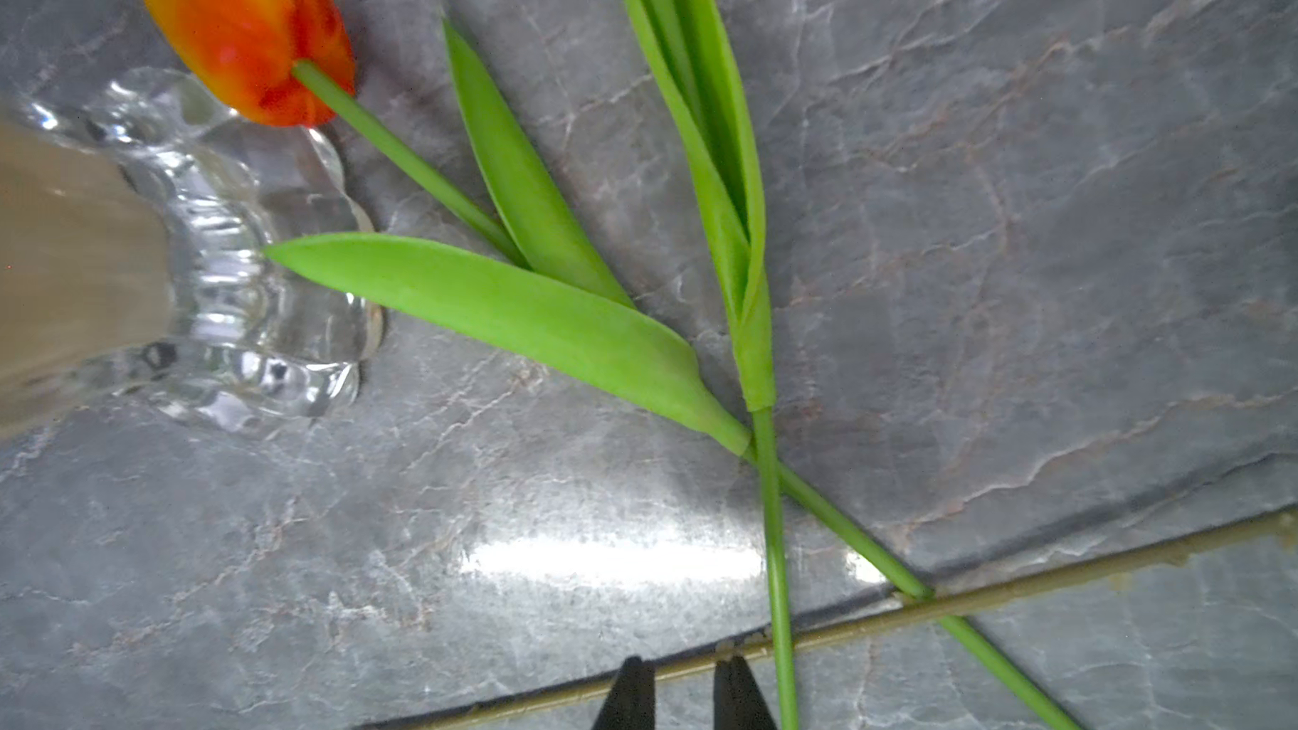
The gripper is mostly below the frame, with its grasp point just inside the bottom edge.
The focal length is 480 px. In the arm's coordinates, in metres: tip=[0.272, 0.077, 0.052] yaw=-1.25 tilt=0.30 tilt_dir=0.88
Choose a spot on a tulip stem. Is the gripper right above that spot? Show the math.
Tulip stem: at (307, 72)
Where the gripper would land: (705, 573)
Error right in the picture ≈ -0.085 m
Error up in the picture ≈ 0.114 m
Picture right, in the arm's axes = (cos(yaw), sin(yaw)) = (cos(-1.25), sin(-1.25)) = (0.315, -0.949)
Picture up, in the arm's axes = (-sin(yaw), cos(yaw)) = (0.949, 0.315)
Move = error right × picture right + error up × picture up = -0.085 × (0.315, -0.949) + 0.114 × (0.949, 0.315) = (0.081, 0.117) m
Target = tip + move = (0.272, 0.077) + (0.081, 0.117) = (0.353, 0.194) m
Length of the move = √(0.081² + 0.117²) = 0.142 m
Lined up (within 0.02 m)? 0.142 ≥ 0.02, so no
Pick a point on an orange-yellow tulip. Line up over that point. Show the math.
Orange-yellow tulip: at (241, 43)
Where the gripper would land: (705, 573)
Error right in the picture ≈ -0.094 m
Error up in the picture ≈ 0.118 m
Picture right, in the arm's axes = (cos(yaw), sin(yaw)) = (cos(-1.25), sin(-1.25)) = (0.315, -0.949)
Picture up, in the arm's axes = (-sin(yaw), cos(yaw)) = (0.949, 0.315)
Move = error right × picture right + error up × picture up = -0.094 × (0.315, -0.949) + 0.118 × (0.949, 0.315) = (0.082, 0.126) m
Target = tip + move = (0.272, 0.077) + (0.082, 0.126) = (0.354, 0.203) m
Length of the move = √(0.082² + 0.126²) = 0.150 m
Lined up before the move (within 0.02 m)? 0.150 ≥ 0.02, so no
